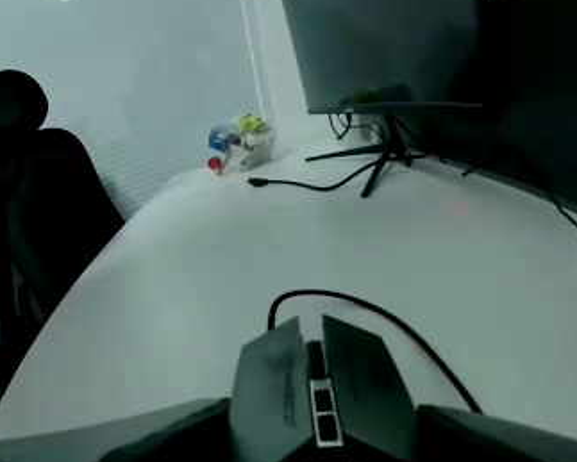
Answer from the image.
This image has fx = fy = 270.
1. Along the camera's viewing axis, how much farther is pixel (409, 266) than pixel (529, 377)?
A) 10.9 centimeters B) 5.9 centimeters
A)
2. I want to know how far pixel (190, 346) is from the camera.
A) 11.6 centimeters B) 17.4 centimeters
B)
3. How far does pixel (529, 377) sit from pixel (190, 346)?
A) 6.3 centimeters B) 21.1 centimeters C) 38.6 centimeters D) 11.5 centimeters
B)
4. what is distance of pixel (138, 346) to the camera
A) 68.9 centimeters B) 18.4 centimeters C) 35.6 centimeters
B)
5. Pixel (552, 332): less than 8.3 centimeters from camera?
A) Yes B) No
B)
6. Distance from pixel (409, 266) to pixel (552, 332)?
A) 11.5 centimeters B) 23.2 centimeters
A)
